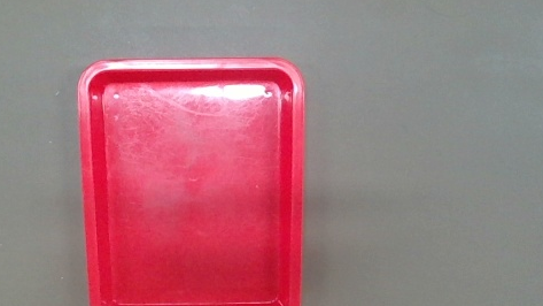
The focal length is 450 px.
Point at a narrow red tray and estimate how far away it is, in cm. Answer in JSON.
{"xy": [189, 192], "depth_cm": 56.1}
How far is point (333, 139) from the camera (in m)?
0.552
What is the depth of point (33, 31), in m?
0.533
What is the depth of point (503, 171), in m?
0.559
